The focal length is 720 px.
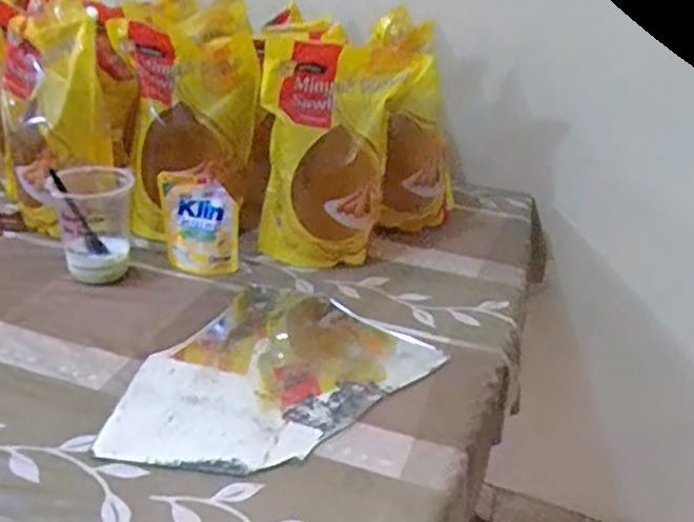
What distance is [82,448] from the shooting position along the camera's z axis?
0.595 metres

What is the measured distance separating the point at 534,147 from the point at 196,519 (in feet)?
2.954

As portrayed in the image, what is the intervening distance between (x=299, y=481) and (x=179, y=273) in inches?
13.90

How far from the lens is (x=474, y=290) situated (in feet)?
2.812

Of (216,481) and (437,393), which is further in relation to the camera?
(437,393)

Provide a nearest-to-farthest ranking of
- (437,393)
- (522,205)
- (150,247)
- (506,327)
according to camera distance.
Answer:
(437,393), (506,327), (150,247), (522,205)

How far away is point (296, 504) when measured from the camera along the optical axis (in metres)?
0.555

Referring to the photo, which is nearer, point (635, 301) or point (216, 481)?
point (216, 481)

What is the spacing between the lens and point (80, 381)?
66.4 centimetres

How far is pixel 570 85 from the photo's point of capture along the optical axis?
116.5 cm

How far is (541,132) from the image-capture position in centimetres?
121.1

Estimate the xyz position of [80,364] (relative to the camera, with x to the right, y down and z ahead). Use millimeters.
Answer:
(-253, 98, 685)

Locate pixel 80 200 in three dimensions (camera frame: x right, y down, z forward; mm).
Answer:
(-278, -63, 753)

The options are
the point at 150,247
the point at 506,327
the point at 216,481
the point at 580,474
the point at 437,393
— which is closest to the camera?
the point at 216,481

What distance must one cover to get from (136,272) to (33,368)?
7.25 inches

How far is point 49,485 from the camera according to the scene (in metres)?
0.562

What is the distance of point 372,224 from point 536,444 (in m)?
0.800

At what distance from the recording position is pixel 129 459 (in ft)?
1.890

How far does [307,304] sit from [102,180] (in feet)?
0.913

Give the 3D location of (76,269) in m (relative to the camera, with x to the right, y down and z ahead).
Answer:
(-0.305, 0.010, 0.814)

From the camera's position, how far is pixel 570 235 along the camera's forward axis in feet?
4.305

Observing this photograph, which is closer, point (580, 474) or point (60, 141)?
point (60, 141)

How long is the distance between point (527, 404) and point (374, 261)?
2.252ft
